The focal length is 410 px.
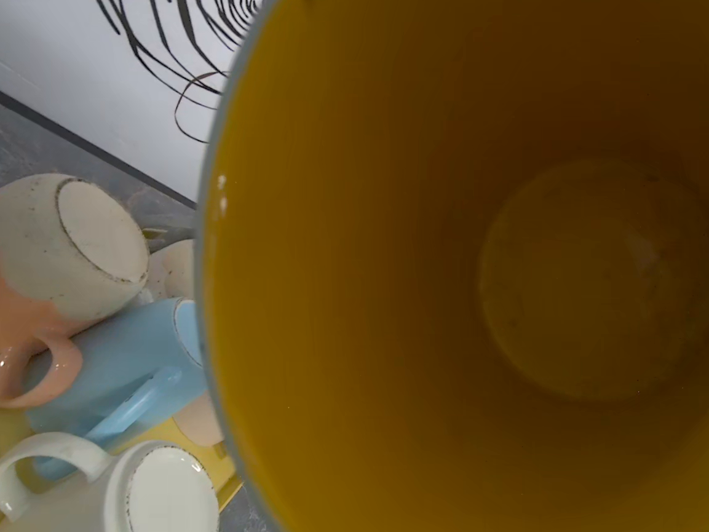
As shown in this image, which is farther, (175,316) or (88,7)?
(88,7)

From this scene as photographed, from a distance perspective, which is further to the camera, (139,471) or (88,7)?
(88,7)

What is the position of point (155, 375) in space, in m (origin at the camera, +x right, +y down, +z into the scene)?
(-0.124, 0.067, 0.284)

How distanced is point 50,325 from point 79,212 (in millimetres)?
65

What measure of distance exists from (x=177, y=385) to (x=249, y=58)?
267 mm

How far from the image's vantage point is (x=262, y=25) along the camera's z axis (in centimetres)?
6.7

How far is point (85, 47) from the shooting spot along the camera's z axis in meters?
0.450

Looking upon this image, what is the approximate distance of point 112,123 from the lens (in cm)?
53.0

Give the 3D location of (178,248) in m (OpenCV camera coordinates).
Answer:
(-0.148, -0.012, 0.392)

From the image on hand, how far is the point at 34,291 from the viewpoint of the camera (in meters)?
0.262

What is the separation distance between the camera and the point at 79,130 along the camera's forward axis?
520 mm

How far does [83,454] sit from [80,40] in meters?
0.367

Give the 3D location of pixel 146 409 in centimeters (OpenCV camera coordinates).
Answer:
(-12.9, 8.7, 28.2)

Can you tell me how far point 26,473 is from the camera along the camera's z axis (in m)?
0.278

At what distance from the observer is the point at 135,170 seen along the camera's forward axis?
1.950 ft

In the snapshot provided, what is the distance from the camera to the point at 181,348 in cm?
29.1

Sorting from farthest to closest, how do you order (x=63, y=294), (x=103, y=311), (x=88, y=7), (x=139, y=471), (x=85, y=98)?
1. (x=85, y=98)
2. (x=88, y=7)
3. (x=103, y=311)
4. (x=63, y=294)
5. (x=139, y=471)

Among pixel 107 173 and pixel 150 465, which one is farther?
pixel 107 173

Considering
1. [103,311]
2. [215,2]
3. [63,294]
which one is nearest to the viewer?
[63,294]

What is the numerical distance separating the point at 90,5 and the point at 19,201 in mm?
245

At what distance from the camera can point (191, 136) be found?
0.590 metres

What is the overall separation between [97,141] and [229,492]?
39.8cm

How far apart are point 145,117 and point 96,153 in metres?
0.066
